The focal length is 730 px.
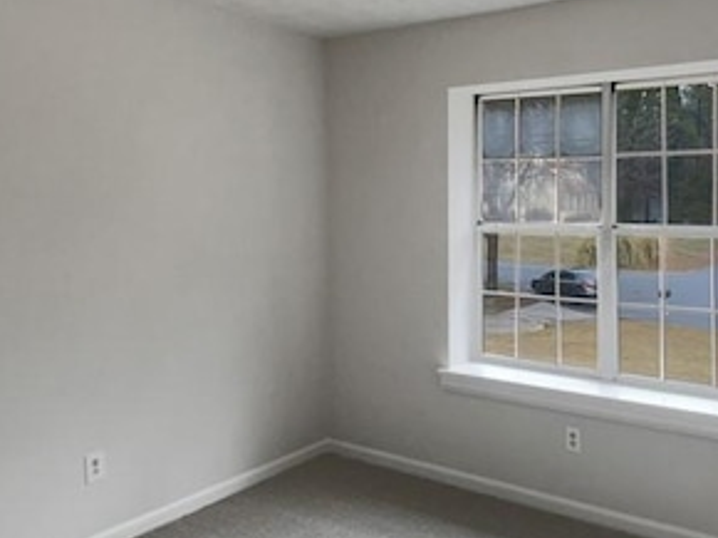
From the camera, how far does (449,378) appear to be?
149 inches

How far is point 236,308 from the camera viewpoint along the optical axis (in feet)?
12.7

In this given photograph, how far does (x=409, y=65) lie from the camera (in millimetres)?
3926

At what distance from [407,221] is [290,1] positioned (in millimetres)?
1228

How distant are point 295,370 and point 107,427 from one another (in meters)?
1.13

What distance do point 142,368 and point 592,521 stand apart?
2.18 meters

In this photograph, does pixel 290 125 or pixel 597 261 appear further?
pixel 290 125

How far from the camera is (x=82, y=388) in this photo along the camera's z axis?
326 cm

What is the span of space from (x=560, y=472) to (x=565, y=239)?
1157 mm

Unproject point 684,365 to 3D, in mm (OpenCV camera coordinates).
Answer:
(1512, 449, 3173)

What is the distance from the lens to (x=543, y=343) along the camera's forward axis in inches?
146

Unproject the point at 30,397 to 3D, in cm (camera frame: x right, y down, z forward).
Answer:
(-126, 52, 309)

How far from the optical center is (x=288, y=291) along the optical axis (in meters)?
4.14

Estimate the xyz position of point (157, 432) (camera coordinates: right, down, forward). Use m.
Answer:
(-0.90, 0.76, 3.53)

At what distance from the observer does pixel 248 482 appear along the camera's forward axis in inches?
154

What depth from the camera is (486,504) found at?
139 inches

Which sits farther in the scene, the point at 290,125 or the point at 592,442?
the point at 290,125

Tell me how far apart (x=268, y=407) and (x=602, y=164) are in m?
2.17

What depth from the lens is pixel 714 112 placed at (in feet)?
10.0

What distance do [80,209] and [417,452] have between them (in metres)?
2.05
